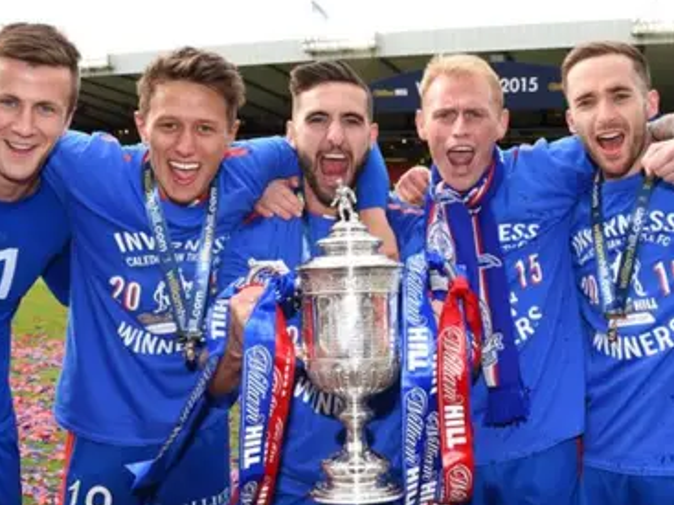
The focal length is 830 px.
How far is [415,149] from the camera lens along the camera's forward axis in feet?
175

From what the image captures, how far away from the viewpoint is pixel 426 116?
9.09 ft

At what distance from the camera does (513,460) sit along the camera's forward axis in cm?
258

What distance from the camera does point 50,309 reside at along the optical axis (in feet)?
47.1

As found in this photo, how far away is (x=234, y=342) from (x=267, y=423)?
0.32 metres

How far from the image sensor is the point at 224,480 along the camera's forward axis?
3.00m

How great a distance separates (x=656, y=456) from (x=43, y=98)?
2.20 m

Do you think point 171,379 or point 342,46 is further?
point 342,46

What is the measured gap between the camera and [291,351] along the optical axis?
2132mm

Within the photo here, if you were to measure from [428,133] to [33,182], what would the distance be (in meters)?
1.32

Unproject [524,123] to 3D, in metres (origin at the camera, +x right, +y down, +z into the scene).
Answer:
(10.03, -6.88, 44.23)

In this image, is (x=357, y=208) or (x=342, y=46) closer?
(x=357, y=208)

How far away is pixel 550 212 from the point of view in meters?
2.76

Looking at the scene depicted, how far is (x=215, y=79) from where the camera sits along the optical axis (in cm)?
271

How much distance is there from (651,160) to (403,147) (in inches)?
2016

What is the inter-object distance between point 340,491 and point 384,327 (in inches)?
16.8

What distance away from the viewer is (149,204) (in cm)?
270

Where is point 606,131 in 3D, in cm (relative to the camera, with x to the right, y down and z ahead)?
(88, -39, 268)

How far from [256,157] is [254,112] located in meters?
42.8

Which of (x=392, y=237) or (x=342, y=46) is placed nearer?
(x=392, y=237)

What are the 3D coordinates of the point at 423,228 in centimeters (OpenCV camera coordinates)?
(30, -8, 287)
